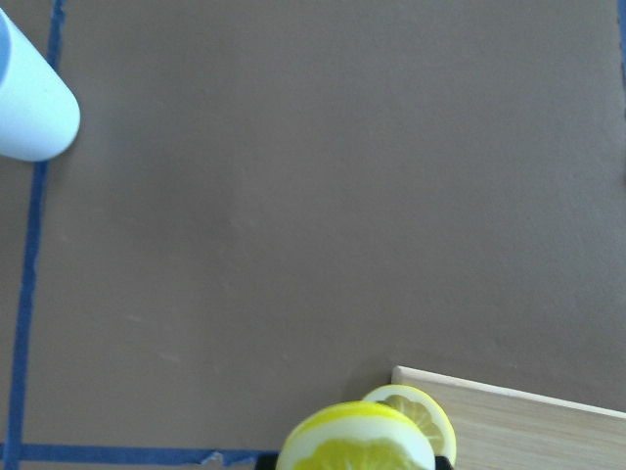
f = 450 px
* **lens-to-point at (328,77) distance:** 12 inches
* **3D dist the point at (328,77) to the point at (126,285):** 8 inches
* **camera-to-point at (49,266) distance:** 12 inches
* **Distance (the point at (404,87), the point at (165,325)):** 9 inches
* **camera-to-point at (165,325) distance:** 11 inches
